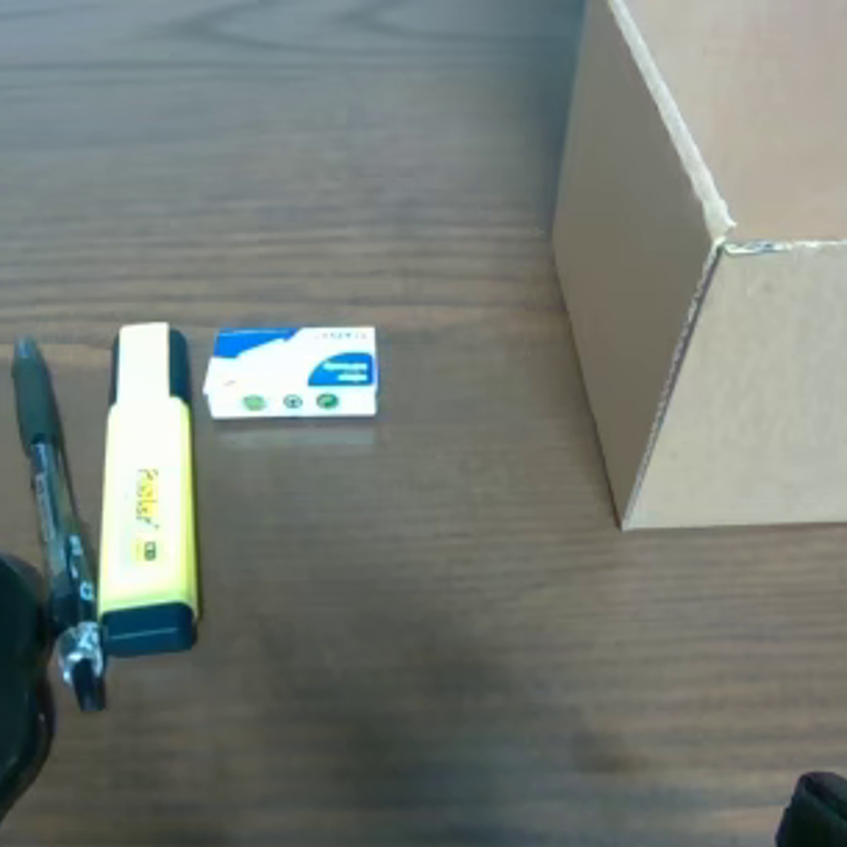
**How wide does the yellow highlighter at (x=145, y=501) measure?
A. 4.3 cm
B. 2.5 cm**
B

**Checking: how far is the yellow highlighter at (x=145, y=501) from my camera right now?
A. 46.2 cm
B. 7.2 cm
C. 13.4 cm
D. 24.9 cm**
D

